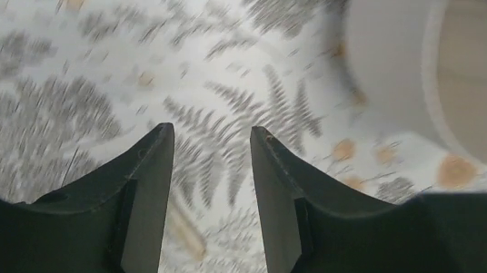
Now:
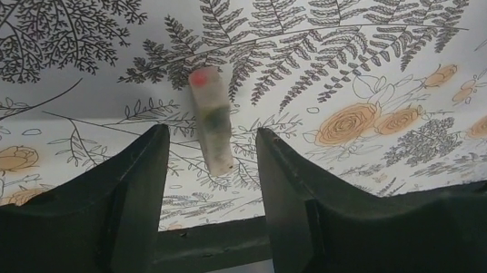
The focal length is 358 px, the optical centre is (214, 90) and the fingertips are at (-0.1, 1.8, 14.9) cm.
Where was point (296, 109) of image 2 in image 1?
[243, 203]
